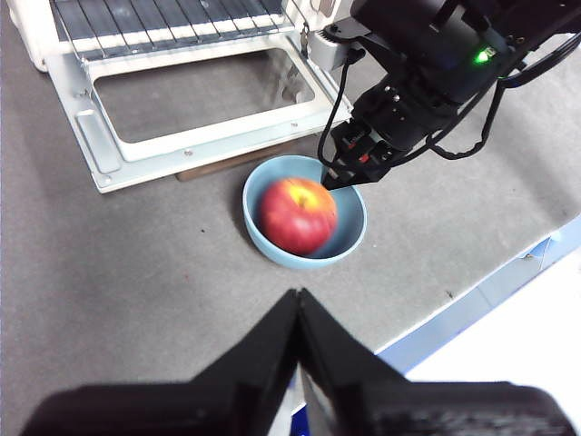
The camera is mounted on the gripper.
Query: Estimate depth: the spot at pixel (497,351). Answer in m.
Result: Roughly 0.448 metres.
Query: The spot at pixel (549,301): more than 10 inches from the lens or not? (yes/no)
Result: yes
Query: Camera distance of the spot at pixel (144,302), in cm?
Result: Its depth is about 36.0 centimetres.
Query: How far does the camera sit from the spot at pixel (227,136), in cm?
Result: Roughly 41.4 centimetres.
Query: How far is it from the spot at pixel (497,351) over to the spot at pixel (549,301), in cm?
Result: 10.7 centimetres
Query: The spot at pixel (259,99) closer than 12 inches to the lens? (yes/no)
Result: no
